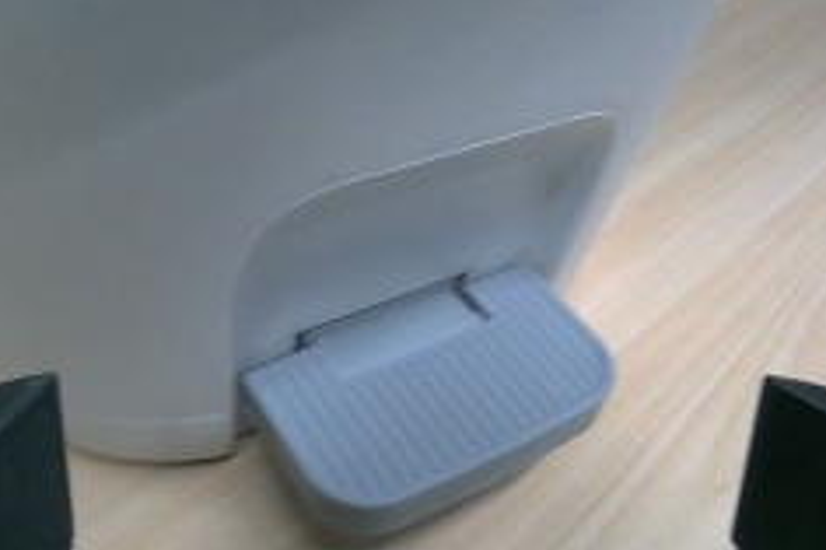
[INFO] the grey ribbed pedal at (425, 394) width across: 1.7 inches
